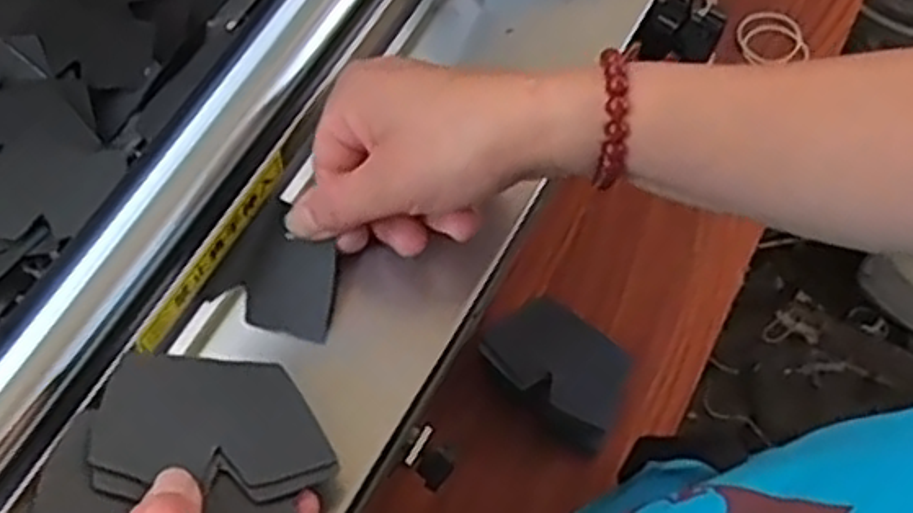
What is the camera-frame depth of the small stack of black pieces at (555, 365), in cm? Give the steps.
Edges: (491, 324), (608, 431)
Actual span parallel to the image plane ≈ 9.8 cm
Apparent span = √((608 − 491)² + (431 − 324)²) = 159 px
Focal length ≈ 980 px
Distance from the camera = focal length × actual span ÷ apparent span = 980 × 9.8 ÷ 159 = 60.4 cm
